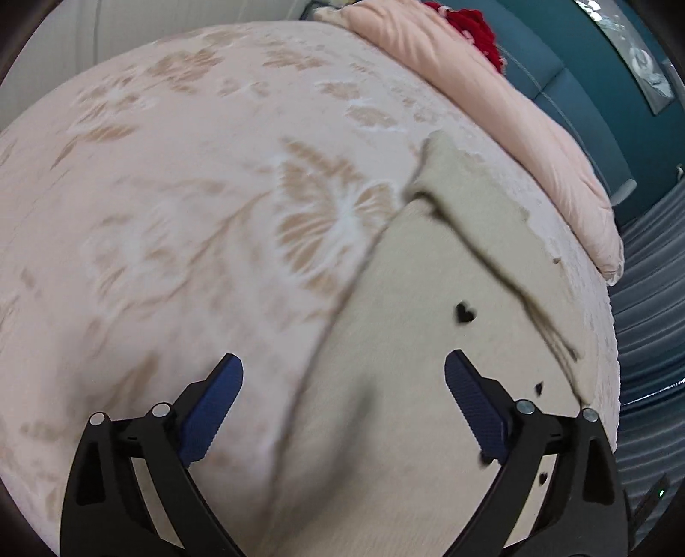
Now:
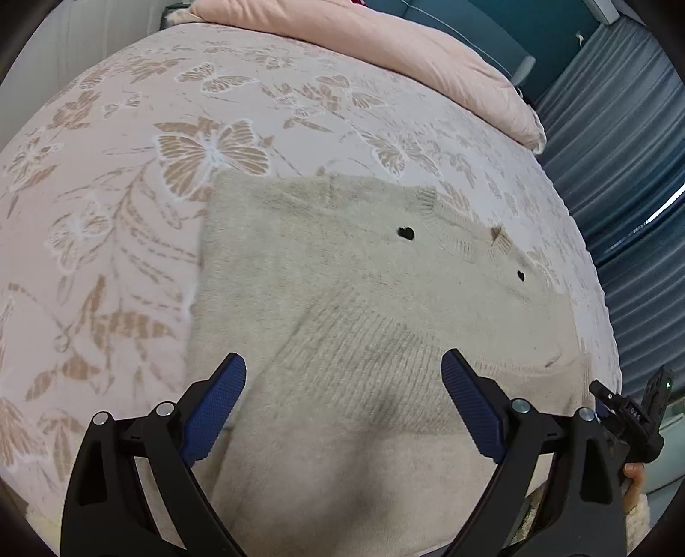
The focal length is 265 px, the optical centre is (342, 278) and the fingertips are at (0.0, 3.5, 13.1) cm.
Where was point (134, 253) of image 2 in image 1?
[209, 341]
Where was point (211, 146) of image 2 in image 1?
[346, 208]
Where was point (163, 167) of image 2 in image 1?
[279, 214]
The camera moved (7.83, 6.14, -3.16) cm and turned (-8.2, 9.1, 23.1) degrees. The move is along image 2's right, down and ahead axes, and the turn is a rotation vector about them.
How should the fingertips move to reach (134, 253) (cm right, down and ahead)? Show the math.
Same point in image 1: (209, 341)
Lens distortion: too large to triangulate
Depth by eye: about 14.6 cm
Right of the camera: about -14.9 cm
Down from the camera: about -1.8 cm
From the fingertips = (right, down, depth) - fingertips = (-14.9, -1.8, 14.6) - (0.0, 3.5, 13.1) = (-14.9, -5.3, 1.5) cm
If I closed now, would that point be between the fingertips? no
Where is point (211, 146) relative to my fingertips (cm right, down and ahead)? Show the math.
Same point in image 1: (346, 208)
Lens distortion: too large to triangulate
Depth by eye: about 22.0 cm
Right of the camera: about -13.2 cm
Down from the camera: about -13.4 cm
From the fingertips = (right, down, depth) - fingertips = (-13.2, -13.4, 22.0) - (0.0, 3.5, 13.1) = (-13.2, -16.9, 8.9) cm
If I closed now, would that point be between the fingertips? no
